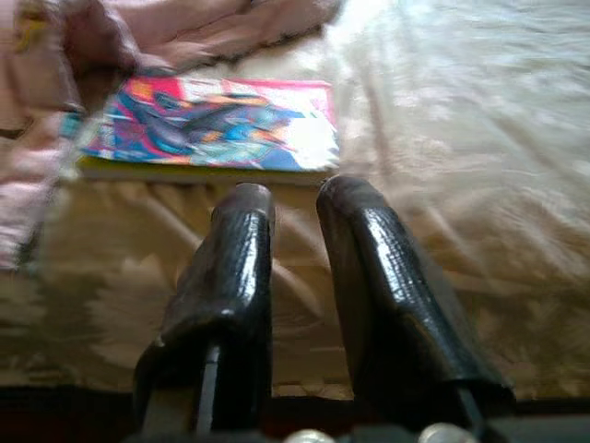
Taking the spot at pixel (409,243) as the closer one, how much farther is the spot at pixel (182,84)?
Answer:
0.317 m.
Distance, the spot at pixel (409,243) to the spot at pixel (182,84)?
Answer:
0.373 m.
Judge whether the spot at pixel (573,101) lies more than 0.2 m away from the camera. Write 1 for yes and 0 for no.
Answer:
1
